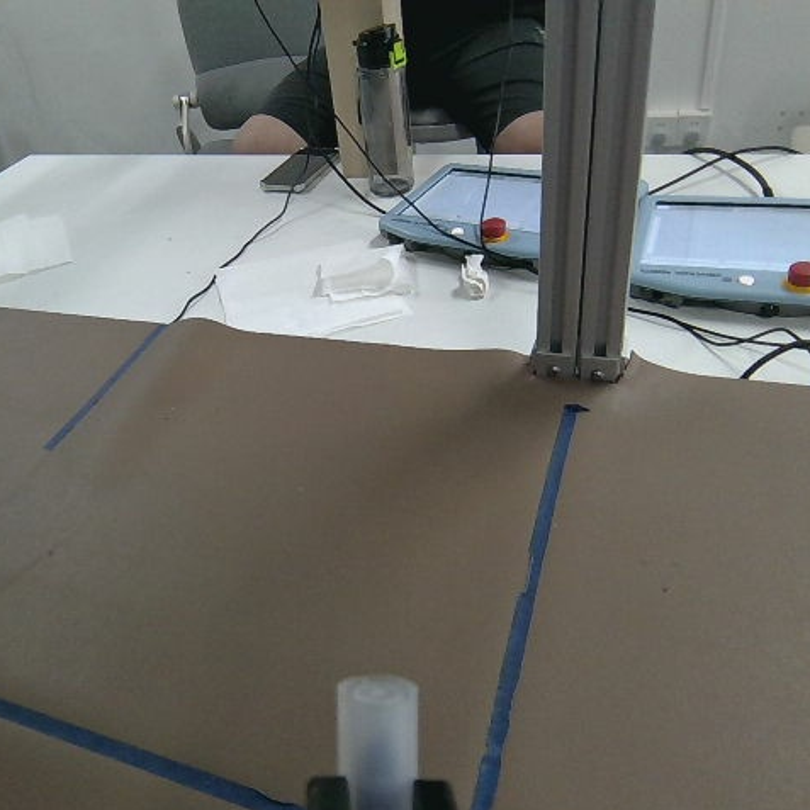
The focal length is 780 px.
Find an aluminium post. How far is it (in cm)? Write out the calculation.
Position in the image: (593, 189)
Opposite edges: (542, 187), (635, 192)
Size in the image = sqrt((635 - 542)**2 + (192 - 187)**2) = 93 px
Physical size ~ 5.9 cm
Depth = focal length * physical size / size in the image = 780 * 5.9 / 93 = 49.5 cm
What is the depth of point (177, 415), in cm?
66.5
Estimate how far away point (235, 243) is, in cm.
115.1
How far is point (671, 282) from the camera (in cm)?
84.0
